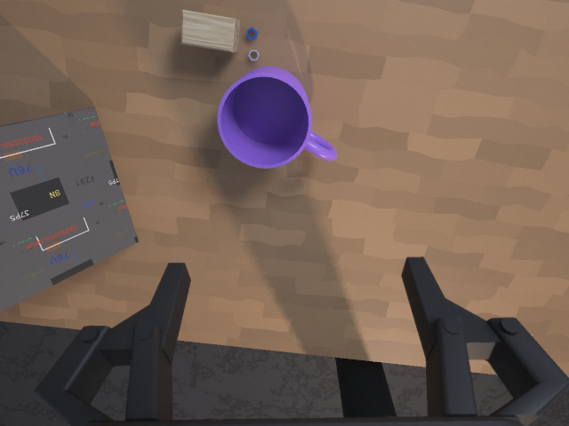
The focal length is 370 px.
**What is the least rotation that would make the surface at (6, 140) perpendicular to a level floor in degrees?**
38°

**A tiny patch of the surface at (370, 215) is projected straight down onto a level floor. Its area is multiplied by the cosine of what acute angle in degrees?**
0°

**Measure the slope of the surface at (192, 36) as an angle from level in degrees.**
0°

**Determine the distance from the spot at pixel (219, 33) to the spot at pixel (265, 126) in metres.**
0.100 m

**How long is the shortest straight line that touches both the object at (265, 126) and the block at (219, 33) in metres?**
0.021 m

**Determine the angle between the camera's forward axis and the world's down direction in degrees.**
26°

